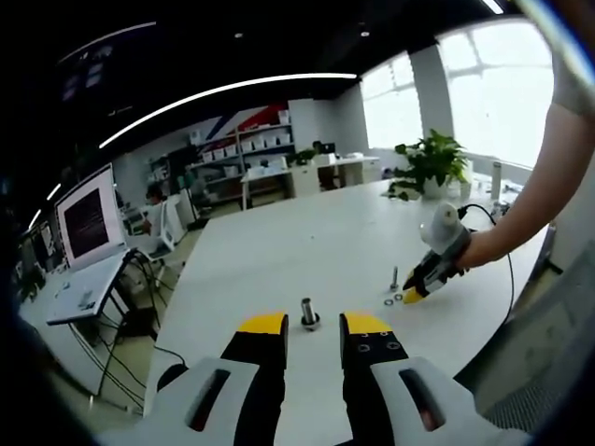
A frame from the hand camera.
- What's the z-distance of point (187, 195) from the camera? [mm] A rough figure will do. Return JSON.
- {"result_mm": 3577}
- Judging by depth only, is point (188, 215) nearer to the viewer than point (309, 290)? Return JSON.
- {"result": false}
- What is the distance between the camera and point (205, 244)? [mm] A rough figure will do. Return JSON.
- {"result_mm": 797}
- How far is point (193, 220) from point (188, 215)? [mm] A rough figure will do. Return JSON.
- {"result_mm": 171}
